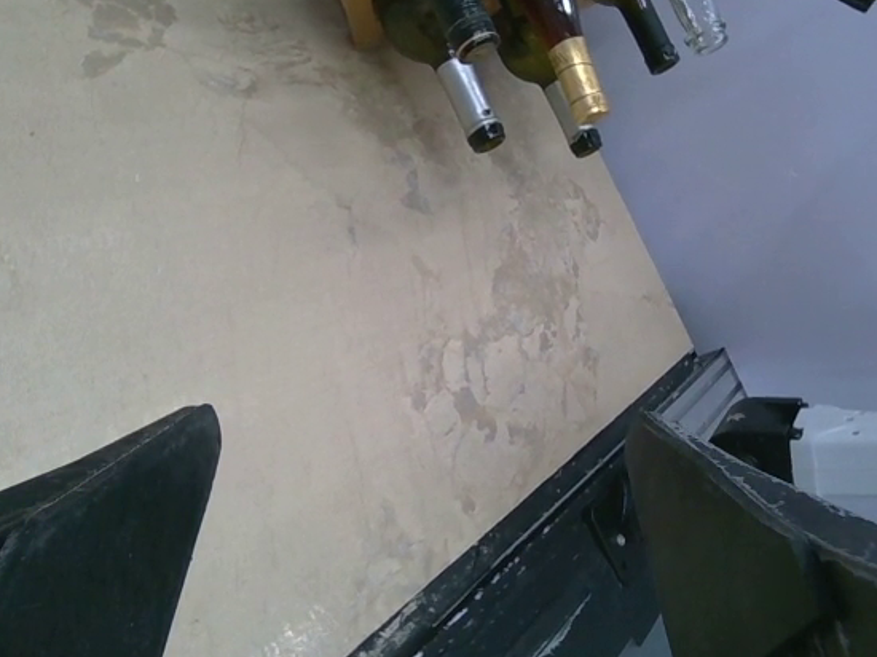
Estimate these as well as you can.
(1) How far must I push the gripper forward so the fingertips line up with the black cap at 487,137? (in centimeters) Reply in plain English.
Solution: For the fingertips to be even with the black cap at 487,137, the arm must advance 35.4 centimeters.
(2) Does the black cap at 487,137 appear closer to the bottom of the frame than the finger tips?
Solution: No.
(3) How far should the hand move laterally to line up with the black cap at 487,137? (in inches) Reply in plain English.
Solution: Centering the tool tip on the black cap at 487,137 calls for a sideways translation of 1.2 inches to the right.
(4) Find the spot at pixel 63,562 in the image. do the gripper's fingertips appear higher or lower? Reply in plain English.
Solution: In the image, the gripper's fingertips appear higher than the spot at pixel 63,562.
